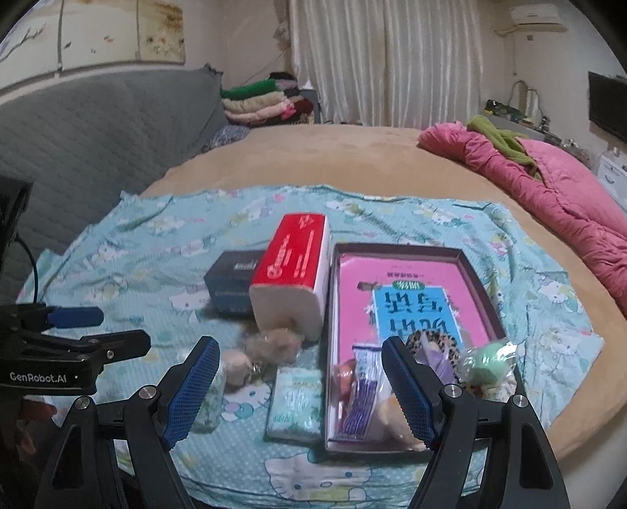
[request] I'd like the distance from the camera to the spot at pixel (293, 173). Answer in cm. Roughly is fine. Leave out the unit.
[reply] 78
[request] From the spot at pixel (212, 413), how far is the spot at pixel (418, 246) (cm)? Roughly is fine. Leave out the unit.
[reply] 38
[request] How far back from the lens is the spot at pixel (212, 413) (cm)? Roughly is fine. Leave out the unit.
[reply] 20
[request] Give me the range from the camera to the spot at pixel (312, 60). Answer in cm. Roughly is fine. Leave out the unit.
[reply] 214
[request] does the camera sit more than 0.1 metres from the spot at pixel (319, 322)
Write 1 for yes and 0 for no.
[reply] 1
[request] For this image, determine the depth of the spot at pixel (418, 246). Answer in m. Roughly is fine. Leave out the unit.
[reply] 0.40
